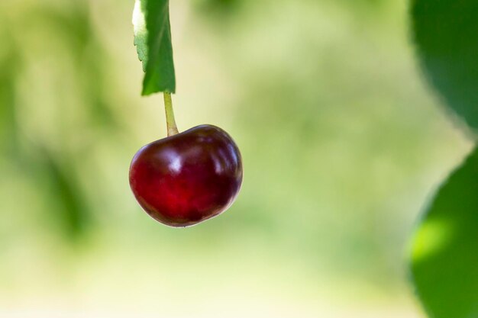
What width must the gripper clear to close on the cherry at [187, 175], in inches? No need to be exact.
Maybe 1 in.
